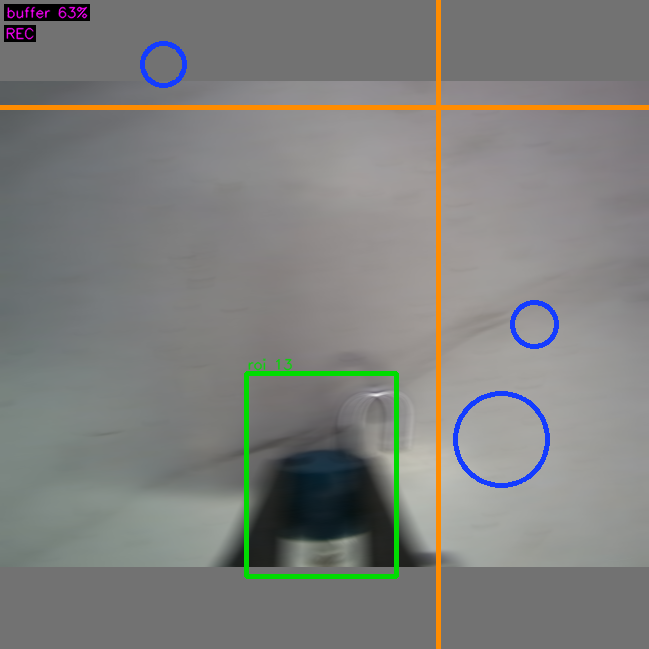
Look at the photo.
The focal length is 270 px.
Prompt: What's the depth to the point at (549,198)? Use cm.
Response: 9.6 cm

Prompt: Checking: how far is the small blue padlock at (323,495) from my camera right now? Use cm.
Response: 8.4 cm

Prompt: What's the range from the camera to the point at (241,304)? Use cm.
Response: 9.3 cm

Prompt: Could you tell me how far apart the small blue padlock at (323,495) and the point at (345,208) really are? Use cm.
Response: 8.6 cm

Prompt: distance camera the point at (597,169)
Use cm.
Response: 9.6 cm

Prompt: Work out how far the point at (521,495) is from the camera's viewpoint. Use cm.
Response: 11.3 cm

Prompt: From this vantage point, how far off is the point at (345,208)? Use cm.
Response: 9.1 cm

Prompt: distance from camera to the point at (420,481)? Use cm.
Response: 10.9 cm

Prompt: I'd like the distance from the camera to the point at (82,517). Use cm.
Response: 10.0 cm

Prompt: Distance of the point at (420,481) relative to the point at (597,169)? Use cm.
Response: 12.5 cm

